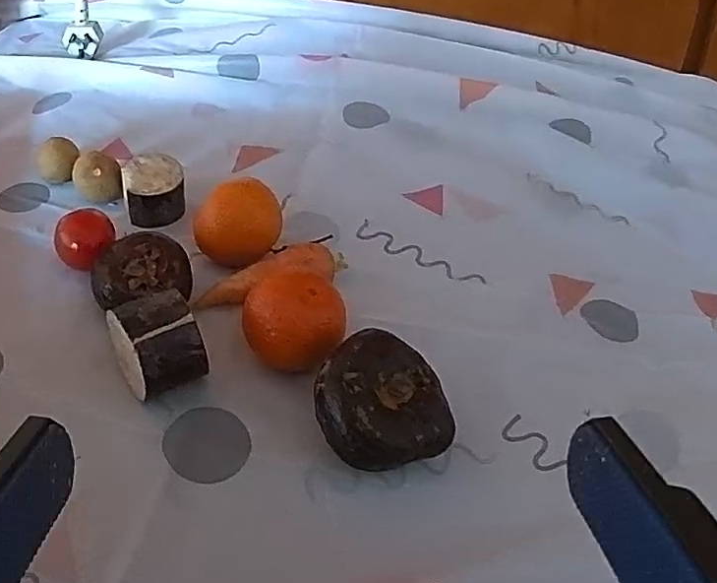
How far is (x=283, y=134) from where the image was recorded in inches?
13.94

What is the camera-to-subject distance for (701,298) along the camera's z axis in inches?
10.98

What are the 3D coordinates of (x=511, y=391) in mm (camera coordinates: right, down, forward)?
(60, 39, 230)

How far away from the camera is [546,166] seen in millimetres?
355

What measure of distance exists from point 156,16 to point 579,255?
0.414 m

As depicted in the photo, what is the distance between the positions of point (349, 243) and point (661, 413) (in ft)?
0.532

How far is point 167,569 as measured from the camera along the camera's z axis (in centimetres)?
16.1

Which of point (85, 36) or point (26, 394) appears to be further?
point (85, 36)

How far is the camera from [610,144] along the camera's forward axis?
36.6cm

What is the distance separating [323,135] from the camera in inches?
13.95

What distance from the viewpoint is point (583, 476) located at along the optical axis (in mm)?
106

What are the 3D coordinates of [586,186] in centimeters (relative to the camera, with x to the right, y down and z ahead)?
(13.8, -6.1, 34.3)

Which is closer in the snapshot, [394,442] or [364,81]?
[394,442]

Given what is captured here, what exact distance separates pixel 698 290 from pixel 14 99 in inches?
17.72

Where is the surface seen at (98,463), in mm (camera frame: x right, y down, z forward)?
(-86, 59, 184)

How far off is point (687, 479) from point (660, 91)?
0.360 meters

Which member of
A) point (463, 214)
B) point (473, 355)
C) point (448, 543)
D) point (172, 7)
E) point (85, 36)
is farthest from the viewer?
point (172, 7)

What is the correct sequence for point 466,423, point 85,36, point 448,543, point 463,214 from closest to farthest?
point 448,543
point 466,423
point 463,214
point 85,36

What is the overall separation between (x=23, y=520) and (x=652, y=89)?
1.674ft

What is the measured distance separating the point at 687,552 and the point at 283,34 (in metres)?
0.460

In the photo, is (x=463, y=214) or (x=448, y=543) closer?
(x=448, y=543)

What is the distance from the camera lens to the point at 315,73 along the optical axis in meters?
0.382

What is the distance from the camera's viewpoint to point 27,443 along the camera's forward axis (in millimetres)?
93
